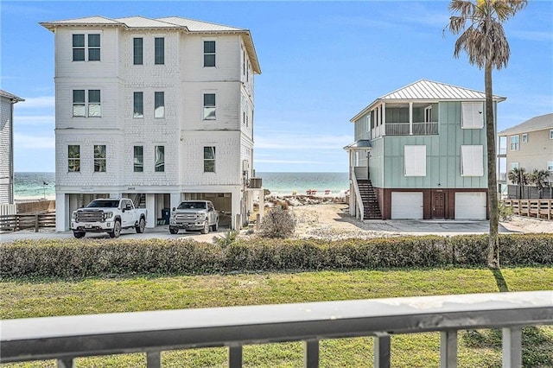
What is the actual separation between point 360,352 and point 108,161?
797 inches

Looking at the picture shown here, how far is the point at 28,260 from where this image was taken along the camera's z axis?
1137 cm

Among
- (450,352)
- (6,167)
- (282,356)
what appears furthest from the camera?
(6,167)

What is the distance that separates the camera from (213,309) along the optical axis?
1331 mm

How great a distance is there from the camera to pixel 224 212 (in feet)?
85.6

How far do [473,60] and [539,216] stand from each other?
20.1 meters

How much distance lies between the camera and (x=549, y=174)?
3503 cm

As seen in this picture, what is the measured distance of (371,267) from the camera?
39.7 ft

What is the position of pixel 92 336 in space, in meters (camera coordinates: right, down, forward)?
(-0.54, 0.45, 1.18)

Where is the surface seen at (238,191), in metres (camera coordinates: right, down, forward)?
(-2.21, 0.43, 23.75)

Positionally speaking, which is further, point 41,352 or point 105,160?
point 105,160

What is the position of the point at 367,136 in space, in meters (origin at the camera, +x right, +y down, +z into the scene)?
(7.28, -3.83, 32.22)

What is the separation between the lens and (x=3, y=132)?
89.6 feet

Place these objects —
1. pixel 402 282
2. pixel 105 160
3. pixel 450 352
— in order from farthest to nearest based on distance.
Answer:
pixel 105 160, pixel 402 282, pixel 450 352

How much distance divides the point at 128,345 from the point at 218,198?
25.9m

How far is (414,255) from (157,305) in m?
7.64

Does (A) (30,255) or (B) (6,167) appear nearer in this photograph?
(A) (30,255)

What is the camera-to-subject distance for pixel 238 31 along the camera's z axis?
23047 millimetres

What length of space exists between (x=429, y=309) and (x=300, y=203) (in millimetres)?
44887

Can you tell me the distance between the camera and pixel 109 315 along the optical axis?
4.14ft

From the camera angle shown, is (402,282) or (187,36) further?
(187,36)

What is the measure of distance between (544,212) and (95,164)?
2985 centimetres

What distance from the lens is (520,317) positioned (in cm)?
139
